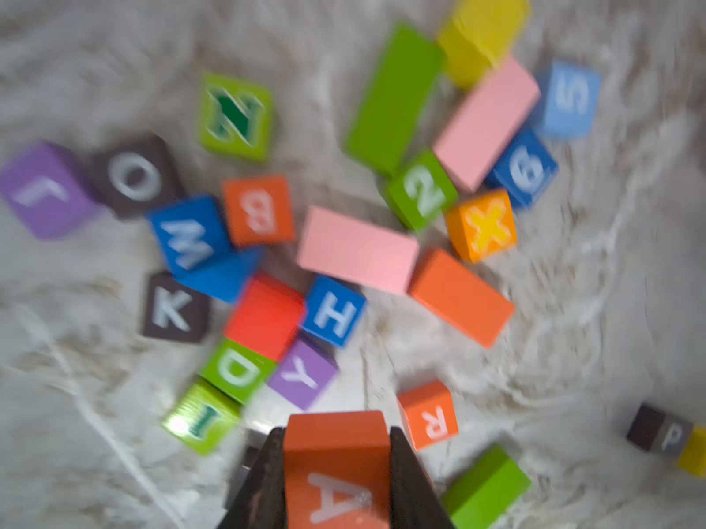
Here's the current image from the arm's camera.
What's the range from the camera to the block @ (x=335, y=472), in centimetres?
7.6

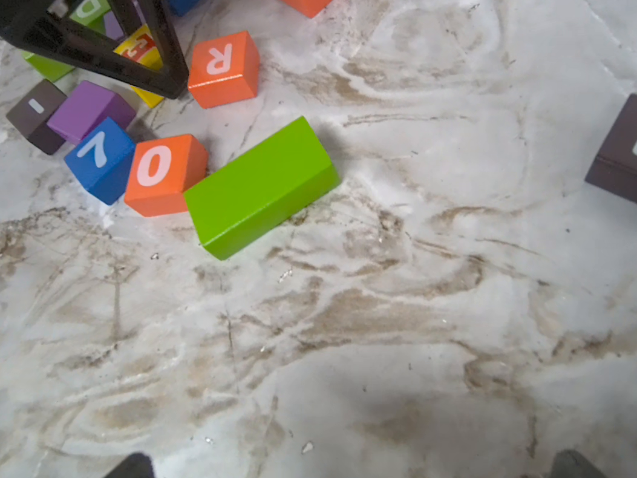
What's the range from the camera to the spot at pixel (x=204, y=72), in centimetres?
20.6

